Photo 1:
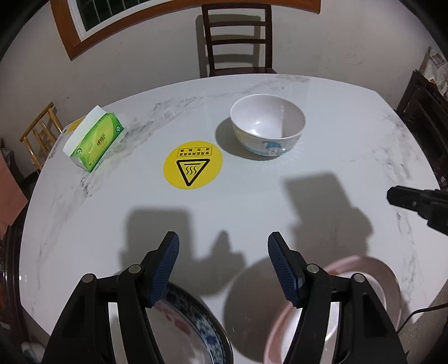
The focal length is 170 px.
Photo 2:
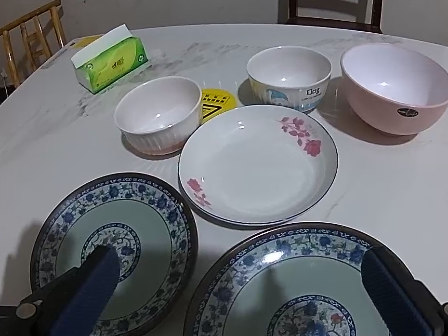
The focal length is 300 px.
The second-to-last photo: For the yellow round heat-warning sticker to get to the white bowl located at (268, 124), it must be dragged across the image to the right.
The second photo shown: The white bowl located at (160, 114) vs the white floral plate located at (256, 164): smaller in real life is the white bowl.
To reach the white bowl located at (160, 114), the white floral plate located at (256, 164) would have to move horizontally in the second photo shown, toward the left.
